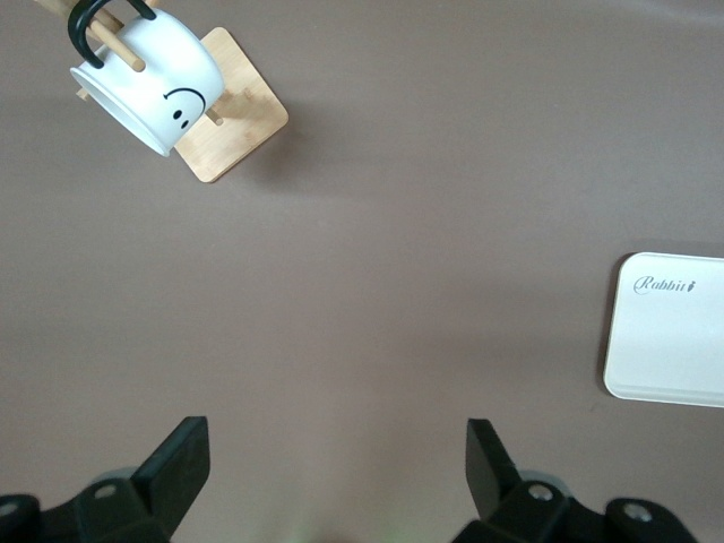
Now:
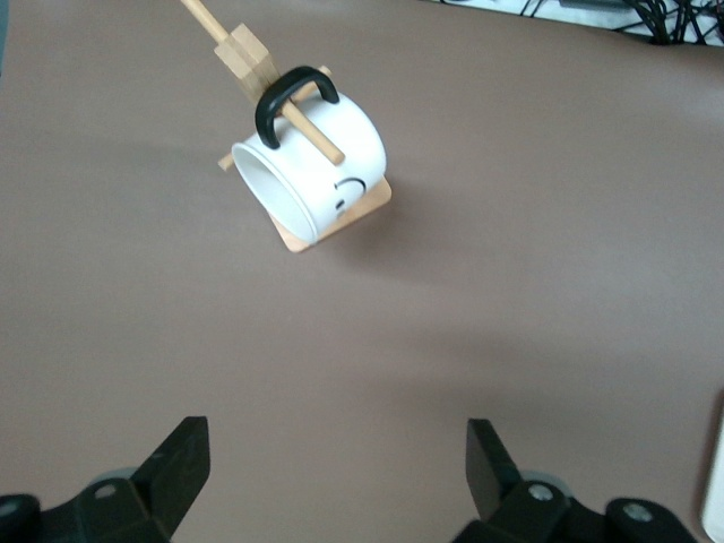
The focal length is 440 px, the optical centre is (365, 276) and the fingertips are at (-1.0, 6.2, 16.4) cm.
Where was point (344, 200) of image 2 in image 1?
[181, 110]
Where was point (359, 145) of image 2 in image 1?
[181, 56]
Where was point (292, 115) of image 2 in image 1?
[98, 31]
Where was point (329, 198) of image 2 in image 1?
[163, 109]
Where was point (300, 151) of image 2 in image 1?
[123, 67]
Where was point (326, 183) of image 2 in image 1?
[156, 95]
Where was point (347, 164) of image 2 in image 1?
[172, 75]
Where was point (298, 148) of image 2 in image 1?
[121, 65]
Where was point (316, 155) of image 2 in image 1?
[126, 66]
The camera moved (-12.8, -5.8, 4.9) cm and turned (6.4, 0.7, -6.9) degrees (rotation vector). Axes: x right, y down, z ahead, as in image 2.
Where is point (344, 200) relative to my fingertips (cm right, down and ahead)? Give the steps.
In image 1: (181, 110)
Lens distortion: small
Without the rotation = (181, 110) rotated by (-6.4, -0.7, 6.9) degrees = (199, 143)
Disparity in x = 199 - 344 = -145 px
Pixels from centre = 199 - 365 = -166 px
Depth = (focal length × move right - pixels from centre × move ahead) / disparity = (440 × (-12.8) - (-166) × 4.9) / (-145) = (-5632 - (-813.4)) / (-145) = -4818.6 / (-145) = 33.2 cm
Right of the camera = (x - centre x) × depth / focal length = (344 - 365) × 33.2 / 440 = -1.6 cm
Down from the camera = (y - centre y) × depth / focal length = (200 - 276) × 33.2 / 440 = -5.7 cm
From the fingertips = (right, down, depth) - fingertips = (-1.6, -5.7, 33.2) - (-1.0, 6.2, 16.4) = (-0.6, -11.9, 16.8) cm
Would the fingertips close on that exact spot? no
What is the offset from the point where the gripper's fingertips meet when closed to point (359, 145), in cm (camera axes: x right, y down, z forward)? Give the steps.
In image 1: (181, 56)
Lens distortion: small
Without the rotation = (181, 56) rotated by (-6.4, -0.7, 6.9) degrees = (208, 94)
Disparity in x = 208 - 359 = -151 px
Pixels from centre = 208 - 365 = -157 px
Depth = (focal length × move right - pixels from centre × move ahead) / disparity = (440 × (-12.8) - (-157) × 4.9) / (-151) = (-5632 - (-769.3)) / (-151) = -4862.7 / (-151) = 32.2 cm
Right of the camera = (x - centre x) × depth / focal length = (359 - 365) × 32.2 / 440 = -0.4 cm
Down from the camera = (y - centre y) × depth / focal length = (145 - 276) × 32.2 / 440 = -9.6 cm
From the fingertips = (right, down, depth) - fingertips = (-0.4, -9.6, 32.2) - (-1.0, 6.2, 16.4) = (0.6, -15.8, 15.8) cm
Would the fingertips close on that exact spot? no
